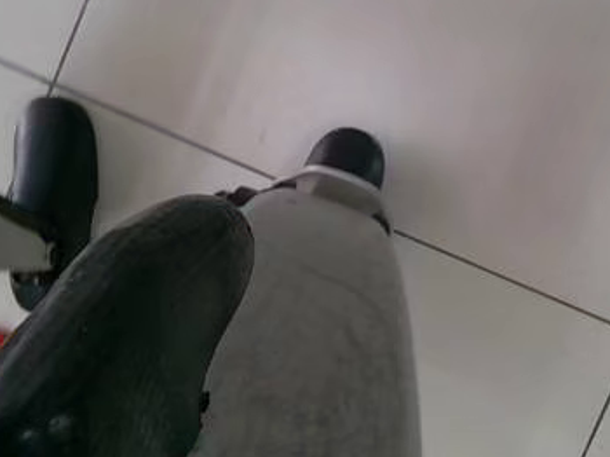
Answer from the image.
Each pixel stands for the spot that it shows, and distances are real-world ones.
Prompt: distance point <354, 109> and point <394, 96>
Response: 3.7 centimetres

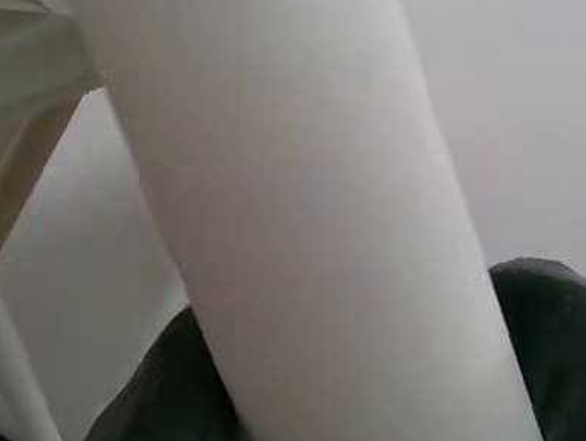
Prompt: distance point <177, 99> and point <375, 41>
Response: 2.1 centimetres

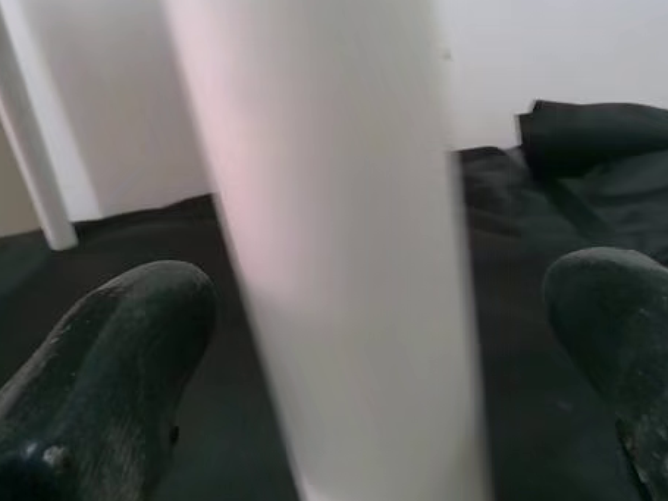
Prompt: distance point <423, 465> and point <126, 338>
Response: 5.4 centimetres

